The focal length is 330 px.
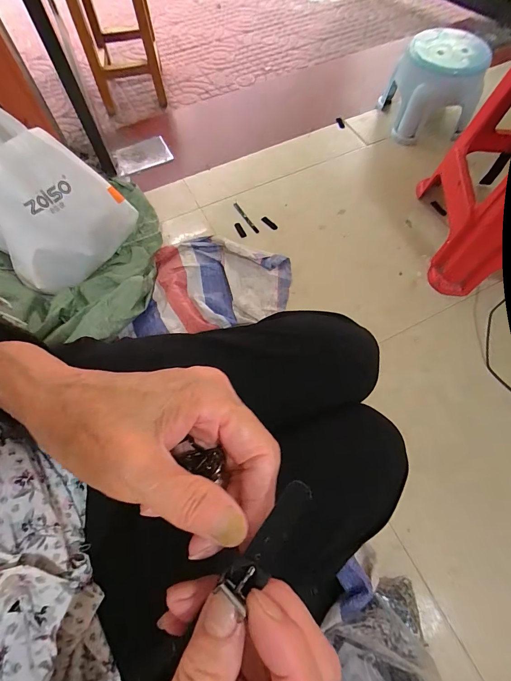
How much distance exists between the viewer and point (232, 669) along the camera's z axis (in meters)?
0.123

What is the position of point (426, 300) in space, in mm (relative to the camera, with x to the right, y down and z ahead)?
(427, -101, 824)

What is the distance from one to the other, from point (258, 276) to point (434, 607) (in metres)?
0.750

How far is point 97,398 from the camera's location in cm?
15.2

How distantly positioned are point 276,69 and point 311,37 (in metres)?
0.278

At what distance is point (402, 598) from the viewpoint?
0.547 meters

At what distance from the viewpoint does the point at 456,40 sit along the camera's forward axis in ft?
3.123

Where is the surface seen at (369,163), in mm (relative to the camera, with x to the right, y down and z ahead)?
(362, -560, 1046)

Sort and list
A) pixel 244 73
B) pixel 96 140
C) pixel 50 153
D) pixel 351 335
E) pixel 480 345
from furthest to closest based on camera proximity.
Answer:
pixel 244 73 > pixel 96 140 > pixel 480 345 > pixel 50 153 > pixel 351 335

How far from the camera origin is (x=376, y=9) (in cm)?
156.9

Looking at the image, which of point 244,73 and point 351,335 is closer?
point 351,335

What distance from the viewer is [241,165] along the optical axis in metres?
1.018

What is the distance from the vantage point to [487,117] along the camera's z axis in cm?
75.7

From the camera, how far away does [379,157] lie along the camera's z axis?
3.487 feet

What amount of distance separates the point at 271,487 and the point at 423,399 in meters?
0.659

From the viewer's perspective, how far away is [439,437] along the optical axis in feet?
2.178

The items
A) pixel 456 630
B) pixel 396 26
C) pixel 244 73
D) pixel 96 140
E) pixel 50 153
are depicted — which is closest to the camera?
pixel 456 630

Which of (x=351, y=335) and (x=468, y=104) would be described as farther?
(x=468, y=104)

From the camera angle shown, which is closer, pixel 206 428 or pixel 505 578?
pixel 206 428

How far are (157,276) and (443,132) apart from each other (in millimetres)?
987

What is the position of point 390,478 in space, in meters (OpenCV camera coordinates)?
(0.124, 0.127, 0.304)

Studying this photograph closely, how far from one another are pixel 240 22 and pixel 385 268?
1.406 metres

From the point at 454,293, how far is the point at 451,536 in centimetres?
53.8
